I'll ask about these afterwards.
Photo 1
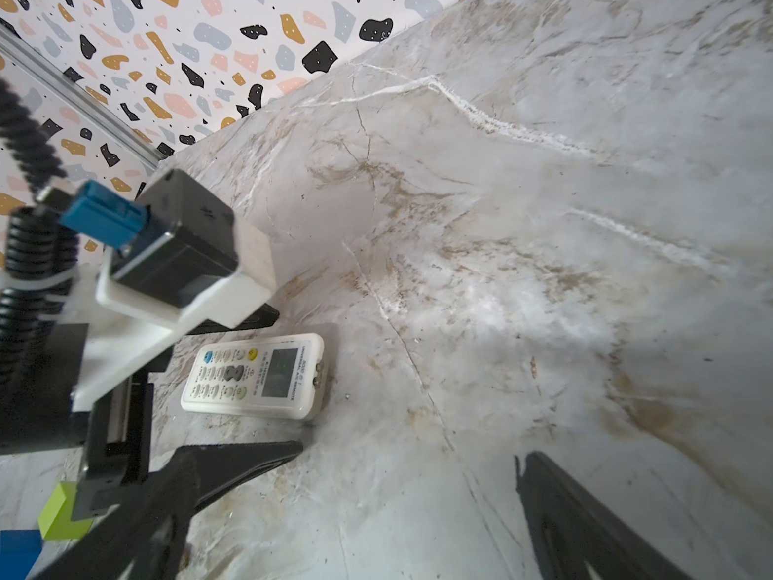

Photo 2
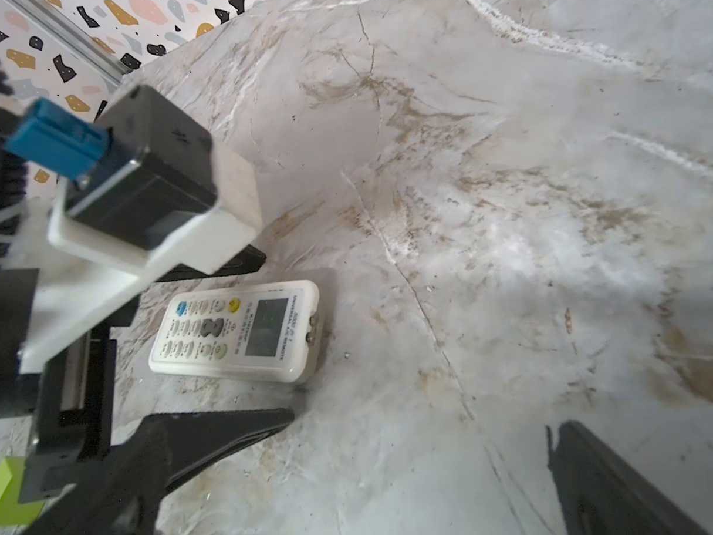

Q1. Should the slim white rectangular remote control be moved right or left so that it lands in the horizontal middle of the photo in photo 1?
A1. right

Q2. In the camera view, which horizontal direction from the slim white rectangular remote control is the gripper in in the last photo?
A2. right

